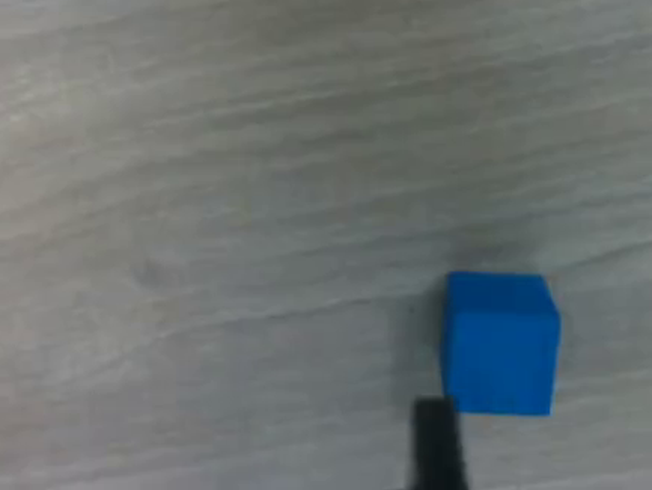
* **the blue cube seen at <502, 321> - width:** 26 mm
